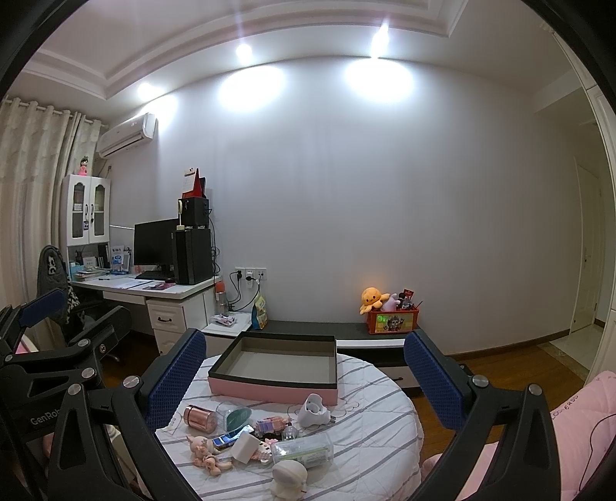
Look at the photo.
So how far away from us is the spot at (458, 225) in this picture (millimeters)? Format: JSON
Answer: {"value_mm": 1461}
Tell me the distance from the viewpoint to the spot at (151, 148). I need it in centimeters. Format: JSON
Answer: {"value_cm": 171.4}
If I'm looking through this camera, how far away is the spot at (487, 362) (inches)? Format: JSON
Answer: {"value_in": 56.0}
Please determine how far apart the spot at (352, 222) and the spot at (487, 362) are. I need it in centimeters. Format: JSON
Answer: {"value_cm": 165.5}
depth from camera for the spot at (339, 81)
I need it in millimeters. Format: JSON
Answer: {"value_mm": 1445}
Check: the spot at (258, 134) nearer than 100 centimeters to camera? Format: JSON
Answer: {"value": false}
